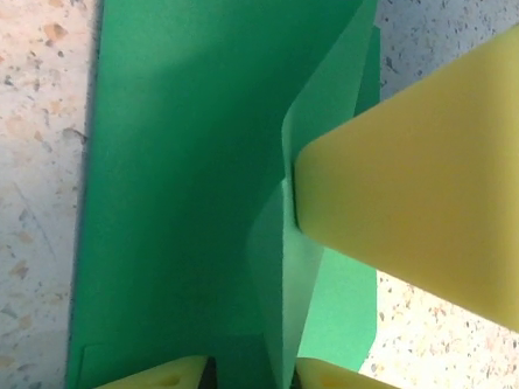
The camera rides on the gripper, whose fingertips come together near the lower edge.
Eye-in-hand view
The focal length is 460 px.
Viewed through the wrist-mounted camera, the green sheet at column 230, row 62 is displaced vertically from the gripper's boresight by 5.5 centimetres up.
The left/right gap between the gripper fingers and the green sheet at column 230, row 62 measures 0.5 centimetres left.
